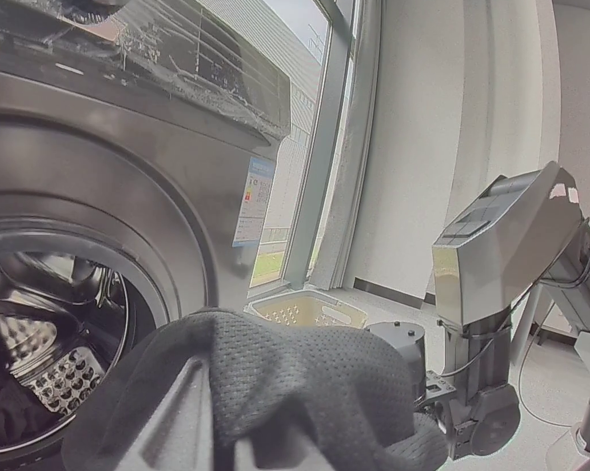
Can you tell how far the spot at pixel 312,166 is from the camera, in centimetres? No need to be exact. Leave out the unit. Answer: 217
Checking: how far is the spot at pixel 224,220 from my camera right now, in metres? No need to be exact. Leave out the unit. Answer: 0.32
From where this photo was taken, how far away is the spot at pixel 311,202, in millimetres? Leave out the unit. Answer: 2212
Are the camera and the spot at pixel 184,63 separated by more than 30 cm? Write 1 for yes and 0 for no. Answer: 0
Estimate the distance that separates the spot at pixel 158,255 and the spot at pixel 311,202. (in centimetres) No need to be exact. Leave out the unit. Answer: 199
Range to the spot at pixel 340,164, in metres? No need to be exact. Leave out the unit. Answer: 2.27
